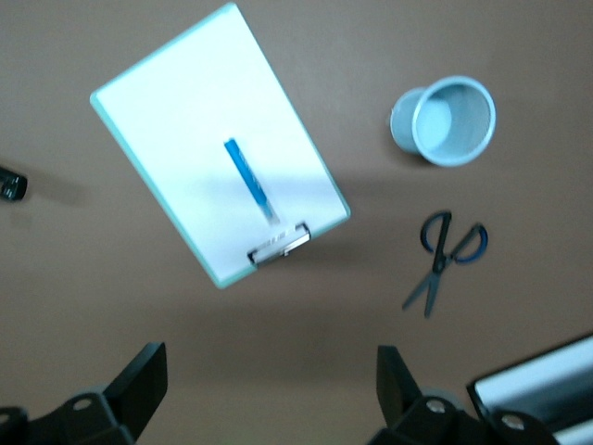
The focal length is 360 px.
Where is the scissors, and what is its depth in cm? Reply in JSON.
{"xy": [443, 259], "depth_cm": 51.8}
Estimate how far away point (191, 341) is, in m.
0.55
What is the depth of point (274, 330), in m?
0.55
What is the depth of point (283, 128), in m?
0.47
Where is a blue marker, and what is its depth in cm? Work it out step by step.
Location: (232, 146)
Opposite edges: (228, 140), (274, 222)
Size in pixels = sqrt((274 - 228)^2 + (222 - 140)^2) = 94 px
Physical size: about 12.7 cm
Depth = focal length * physical size / size in pixels = 360 * 12.7 / 94 = 48.6 cm
